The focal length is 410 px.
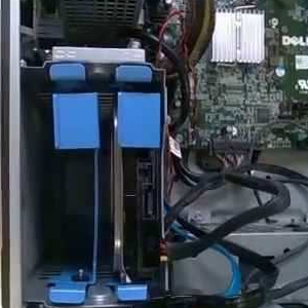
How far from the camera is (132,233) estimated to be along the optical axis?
0.649 ft

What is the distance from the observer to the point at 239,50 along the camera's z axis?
35.1 centimetres

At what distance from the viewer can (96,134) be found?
0.194 meters

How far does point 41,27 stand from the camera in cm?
21.0

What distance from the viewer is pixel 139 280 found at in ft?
0.636

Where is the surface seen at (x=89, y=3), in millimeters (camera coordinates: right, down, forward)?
(-41, -94, 263)

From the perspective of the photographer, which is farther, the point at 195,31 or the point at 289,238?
the point at 195,31

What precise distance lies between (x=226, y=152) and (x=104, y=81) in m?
0.167

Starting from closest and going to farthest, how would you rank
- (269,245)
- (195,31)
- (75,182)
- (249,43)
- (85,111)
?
1. (85,111)
2. (269,245)
3. (195,31)
4. (75,182)
5. (249,43)

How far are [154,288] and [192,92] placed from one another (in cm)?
19.3

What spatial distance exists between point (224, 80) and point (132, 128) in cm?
17.8

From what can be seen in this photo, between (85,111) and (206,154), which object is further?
(206,154)

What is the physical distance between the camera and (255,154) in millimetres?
359

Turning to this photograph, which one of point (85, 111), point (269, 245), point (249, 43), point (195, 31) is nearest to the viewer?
point (85, 111)

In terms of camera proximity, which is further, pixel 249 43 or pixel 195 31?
pixel 249 43

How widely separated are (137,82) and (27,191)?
0.076 meters

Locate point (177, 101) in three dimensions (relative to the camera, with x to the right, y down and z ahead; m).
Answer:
(0.017, -0.037, 0.296)

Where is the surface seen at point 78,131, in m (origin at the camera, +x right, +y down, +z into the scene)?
(-0.036, -0.011, 0.192)

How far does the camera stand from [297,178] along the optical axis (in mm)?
362

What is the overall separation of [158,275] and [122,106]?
0.084 metres

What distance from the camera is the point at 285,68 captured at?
36.3 cm

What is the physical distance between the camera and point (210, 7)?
28.7 cm

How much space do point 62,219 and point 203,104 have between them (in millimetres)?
151
